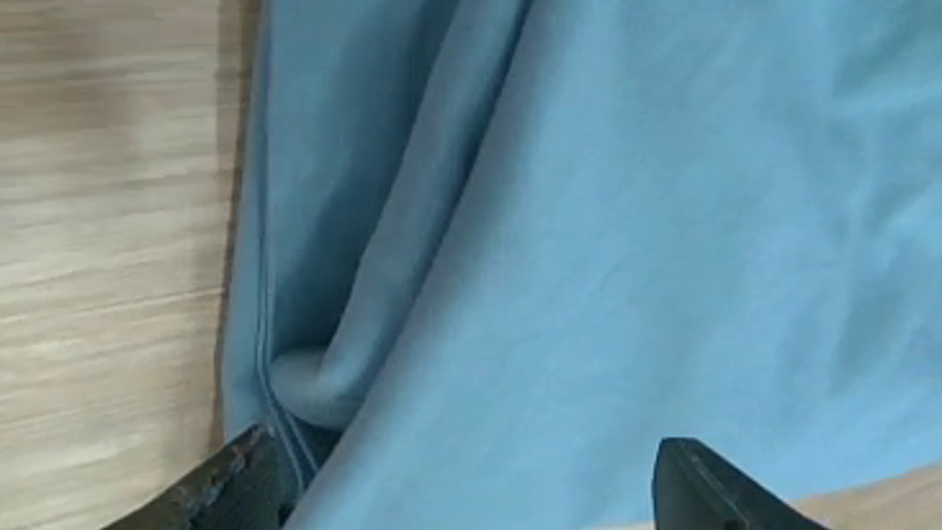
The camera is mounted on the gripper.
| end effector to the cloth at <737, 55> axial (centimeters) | 9.0 |
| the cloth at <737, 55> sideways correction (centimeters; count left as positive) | -5.3 |
